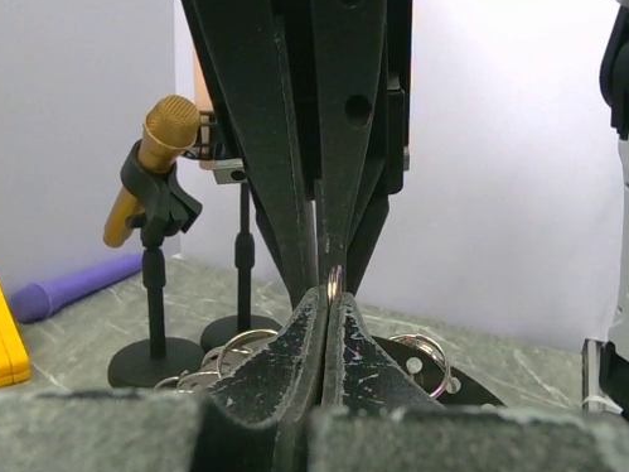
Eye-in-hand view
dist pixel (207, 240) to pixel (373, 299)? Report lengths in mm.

About 330 millimeters apart.

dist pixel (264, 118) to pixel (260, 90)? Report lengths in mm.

About 8 millimeters apart.

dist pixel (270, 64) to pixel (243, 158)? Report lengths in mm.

About 30 millimeters apart.

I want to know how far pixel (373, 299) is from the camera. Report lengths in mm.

Approximately 873 millimeters.

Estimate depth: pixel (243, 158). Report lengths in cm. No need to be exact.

Estimated at 17 centimeters.

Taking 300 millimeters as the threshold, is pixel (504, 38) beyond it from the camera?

yes

